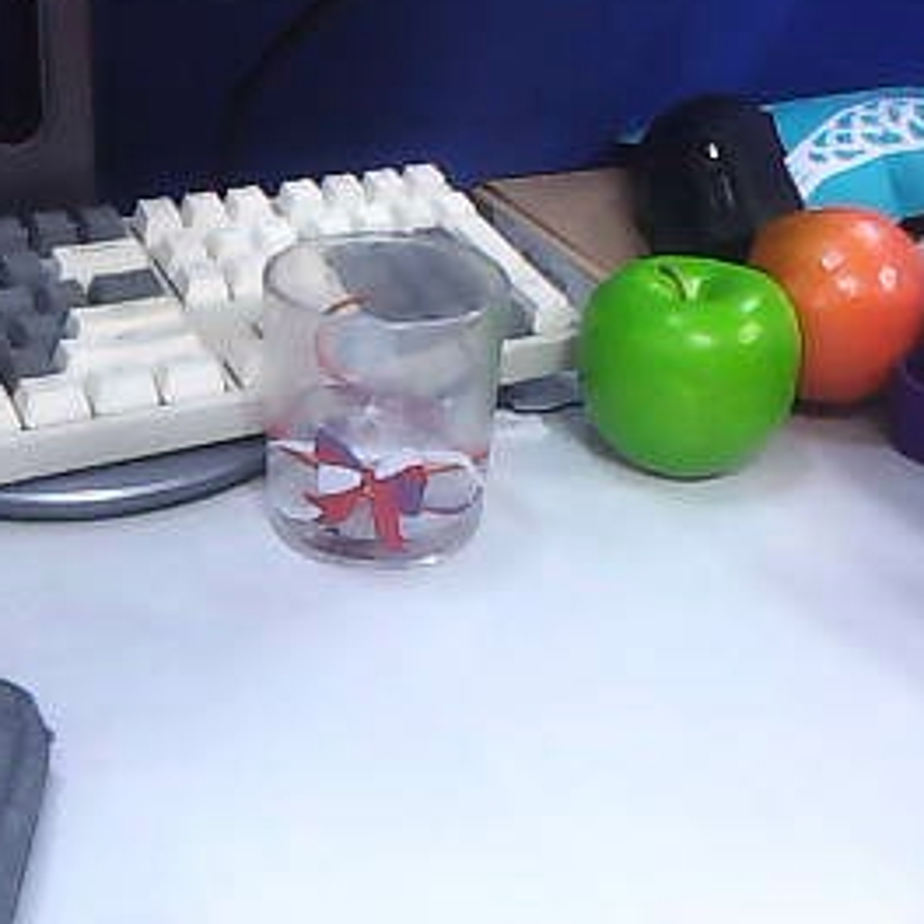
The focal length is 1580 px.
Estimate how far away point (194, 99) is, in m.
0.681
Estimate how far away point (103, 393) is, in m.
0.536
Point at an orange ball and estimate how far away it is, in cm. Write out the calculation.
Pixel: (845, 264)
Edge pixels: (817, 210), (883, 384)
Apparent size = √((883 − 817)² + (384 − 210)²) = 186 px
Actual size ≈ 7.1 cm
Distance = focal length × actual size / apparent size = 1580 × 7.1 / 186 = 60.3 cm
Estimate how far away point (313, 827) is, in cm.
40.8
